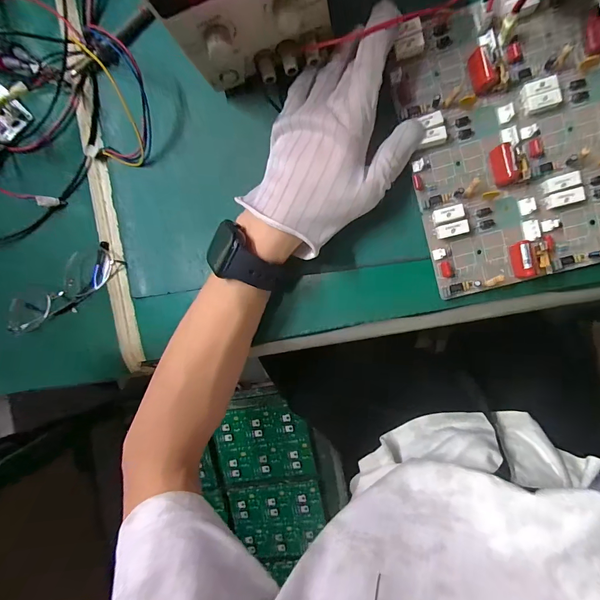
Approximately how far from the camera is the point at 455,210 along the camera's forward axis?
0.855 ft

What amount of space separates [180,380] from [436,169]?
0.27 meters

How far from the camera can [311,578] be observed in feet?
0.88

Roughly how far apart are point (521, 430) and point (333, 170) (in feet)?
1.21

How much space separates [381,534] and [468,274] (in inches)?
9.40

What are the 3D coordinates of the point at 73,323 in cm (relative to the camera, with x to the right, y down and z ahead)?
(-30.4, 3.4, 48.8)

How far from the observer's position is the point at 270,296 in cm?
29.9

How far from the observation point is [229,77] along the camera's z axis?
29.4cm

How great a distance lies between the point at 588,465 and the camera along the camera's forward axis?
1.133 ft

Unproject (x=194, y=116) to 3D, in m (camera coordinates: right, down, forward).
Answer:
(-0.093, -0.165, 0.328)

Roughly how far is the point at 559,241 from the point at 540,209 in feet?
0.10

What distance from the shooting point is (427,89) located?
273 mm

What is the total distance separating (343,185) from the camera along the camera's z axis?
255 millimetres

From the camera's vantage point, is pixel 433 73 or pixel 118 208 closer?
pixel 433 73

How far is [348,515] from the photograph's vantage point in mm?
322

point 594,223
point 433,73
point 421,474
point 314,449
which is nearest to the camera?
point 594,223

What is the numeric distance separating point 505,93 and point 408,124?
0.08 m

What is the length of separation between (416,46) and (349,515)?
0.41 m

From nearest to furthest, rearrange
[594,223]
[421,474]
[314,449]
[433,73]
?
[594,223] < [433,73] < [421,474] < [314,449]

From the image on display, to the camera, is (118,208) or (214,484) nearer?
(118,208)

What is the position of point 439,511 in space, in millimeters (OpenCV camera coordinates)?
(133, 200, 303)

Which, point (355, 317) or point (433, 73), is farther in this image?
point (355, 317)

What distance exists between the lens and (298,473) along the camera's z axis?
2.511 feet
